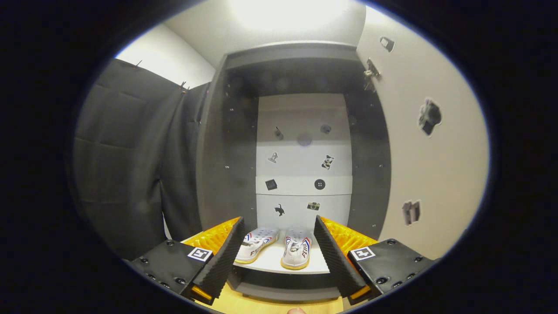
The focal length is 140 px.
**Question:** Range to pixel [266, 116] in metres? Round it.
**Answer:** roughly 0.53 m

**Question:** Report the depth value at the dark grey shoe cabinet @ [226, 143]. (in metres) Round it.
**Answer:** roughly 0.31 m

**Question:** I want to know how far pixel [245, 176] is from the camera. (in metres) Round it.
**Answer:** roughly 0.41 m

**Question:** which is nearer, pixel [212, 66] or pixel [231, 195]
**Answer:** pixel [231, 195]

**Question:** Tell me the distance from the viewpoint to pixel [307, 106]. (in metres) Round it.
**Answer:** roughly 0.51 m

